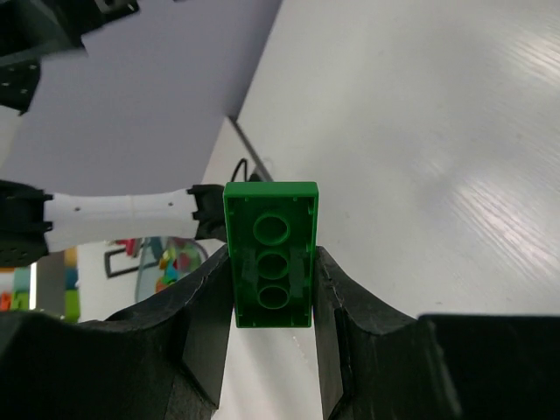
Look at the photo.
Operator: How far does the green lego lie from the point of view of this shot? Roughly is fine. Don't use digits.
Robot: thirteen centimetres
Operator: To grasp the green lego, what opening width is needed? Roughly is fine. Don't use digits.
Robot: three centimetres
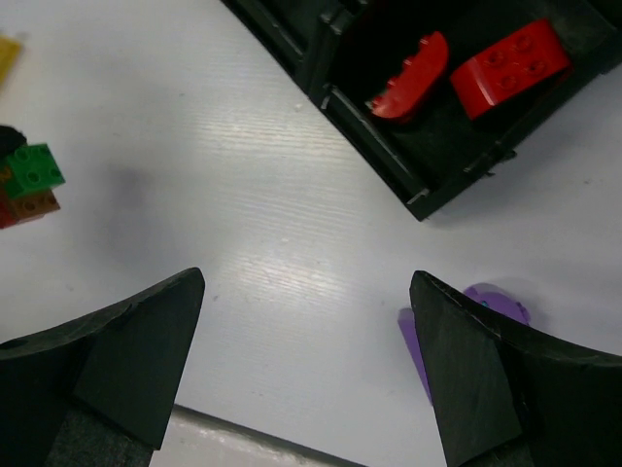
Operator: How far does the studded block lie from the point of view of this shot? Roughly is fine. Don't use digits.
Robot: twenty-two centimetres
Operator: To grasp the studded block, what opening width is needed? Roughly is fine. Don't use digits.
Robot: three centimetres
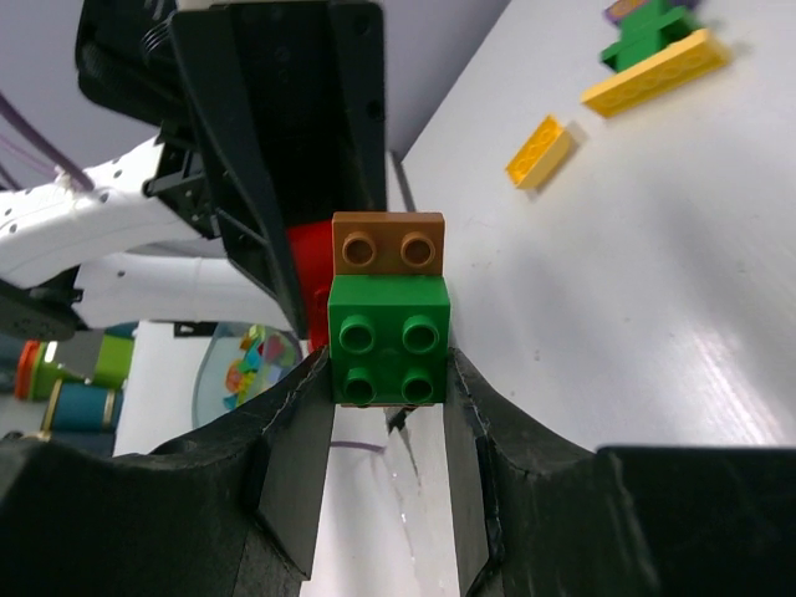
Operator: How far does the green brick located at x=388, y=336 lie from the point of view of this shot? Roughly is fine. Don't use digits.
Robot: thirteen centimetres
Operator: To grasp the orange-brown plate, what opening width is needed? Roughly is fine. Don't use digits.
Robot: two centimetres
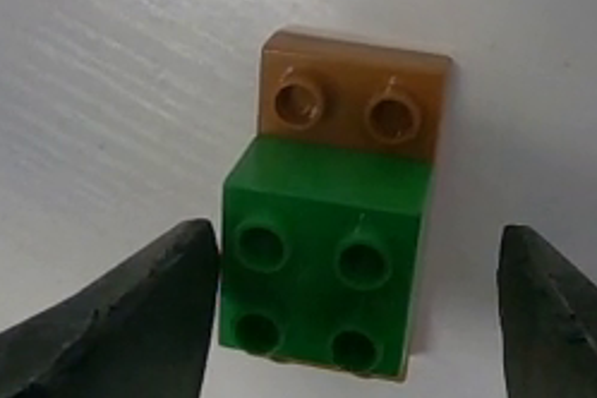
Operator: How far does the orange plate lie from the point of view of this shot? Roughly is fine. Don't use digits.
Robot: sixteen centimetres
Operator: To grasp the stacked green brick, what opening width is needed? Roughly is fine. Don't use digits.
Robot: three centimetres
